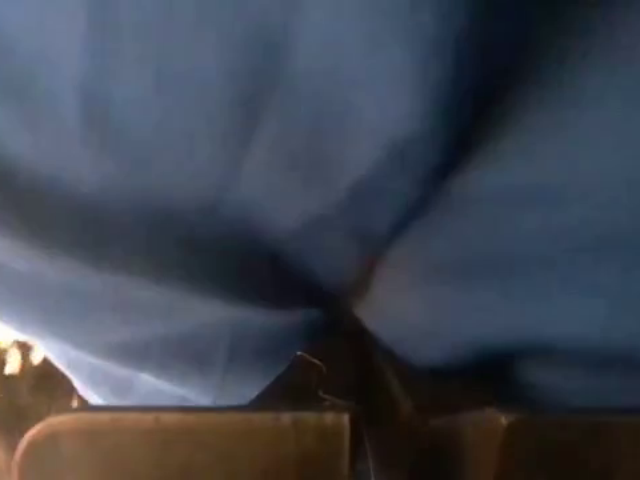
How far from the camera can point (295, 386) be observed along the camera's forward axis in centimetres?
6.3

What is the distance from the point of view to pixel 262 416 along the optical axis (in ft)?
0.113

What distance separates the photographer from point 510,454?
3.9 centimetres

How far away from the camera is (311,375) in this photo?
0.067 meters

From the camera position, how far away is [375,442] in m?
0.084

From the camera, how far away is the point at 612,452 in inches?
1.43

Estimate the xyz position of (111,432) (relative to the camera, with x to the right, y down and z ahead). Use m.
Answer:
(-0.017, 0.016, 0.035)

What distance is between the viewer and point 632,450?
3.6cm

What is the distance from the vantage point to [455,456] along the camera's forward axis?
0.050 metres

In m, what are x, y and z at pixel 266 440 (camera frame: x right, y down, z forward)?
(-0.004, 0.016, 0.035)

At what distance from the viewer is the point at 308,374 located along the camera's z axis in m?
0.067

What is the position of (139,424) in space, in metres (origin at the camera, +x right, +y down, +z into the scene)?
(-0.015, 0.015, 0.034)
